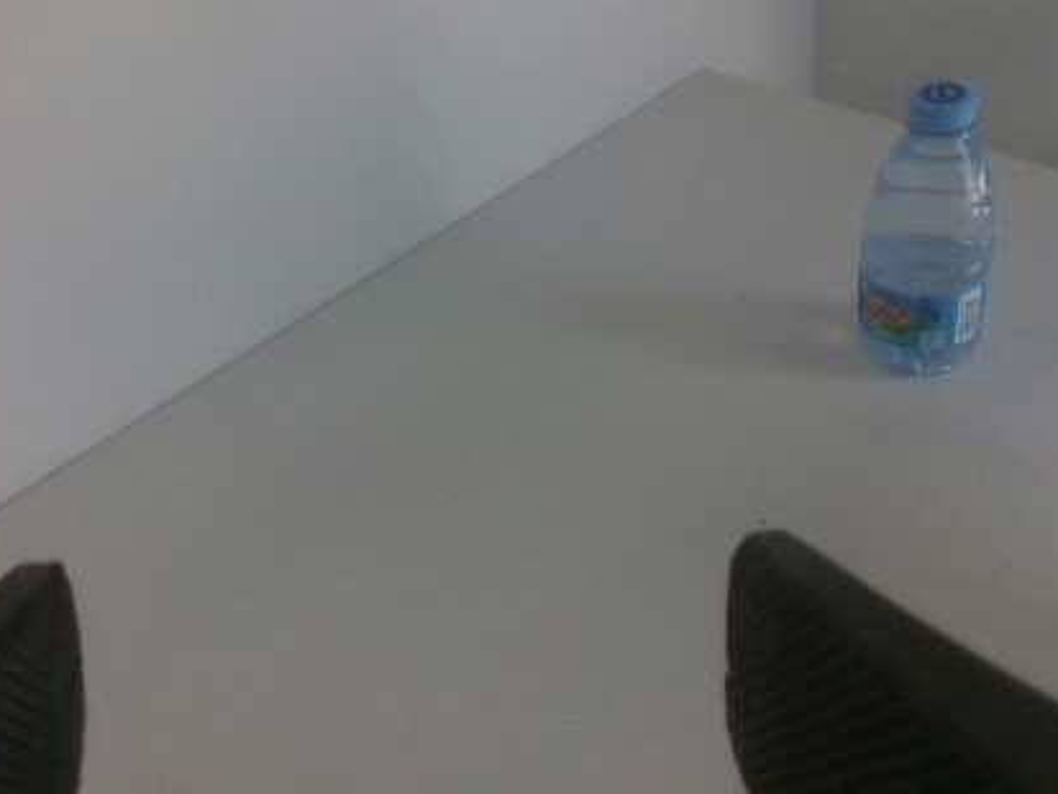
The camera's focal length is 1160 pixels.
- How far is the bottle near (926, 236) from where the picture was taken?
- 59.2 centimetres
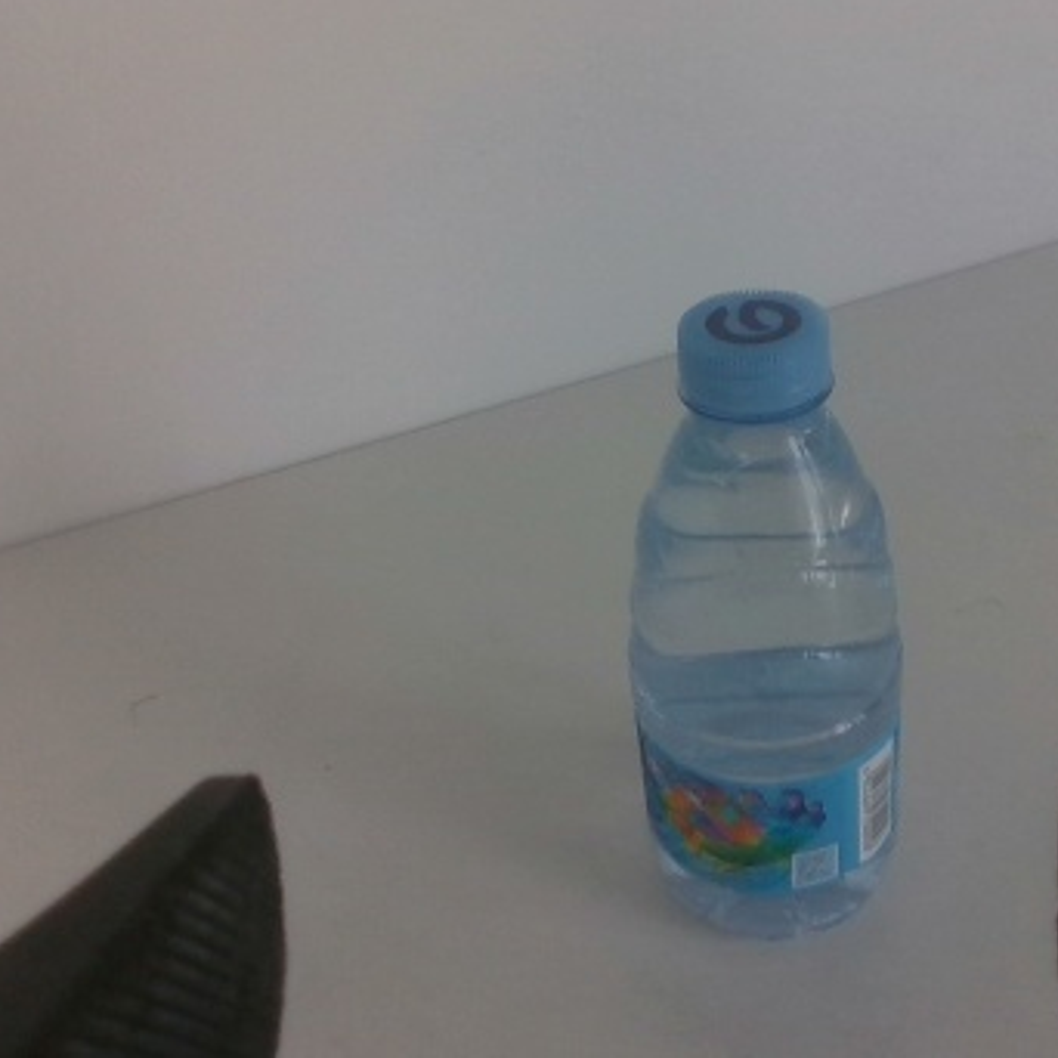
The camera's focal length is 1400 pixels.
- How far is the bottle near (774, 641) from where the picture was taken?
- 30.5 centimetres
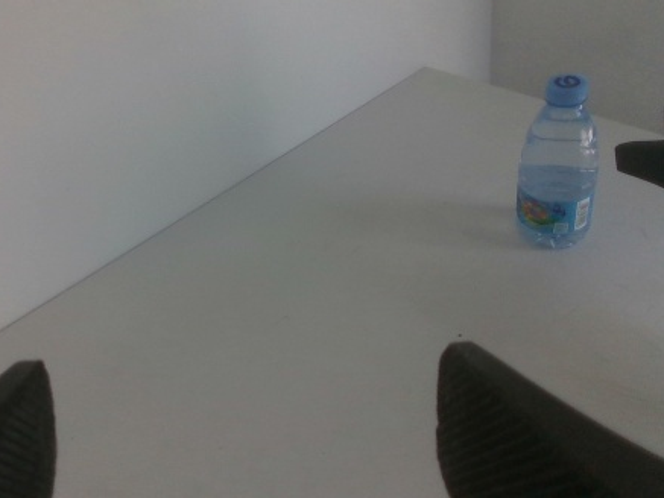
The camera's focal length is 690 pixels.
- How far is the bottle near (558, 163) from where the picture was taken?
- 58.9 centimetres
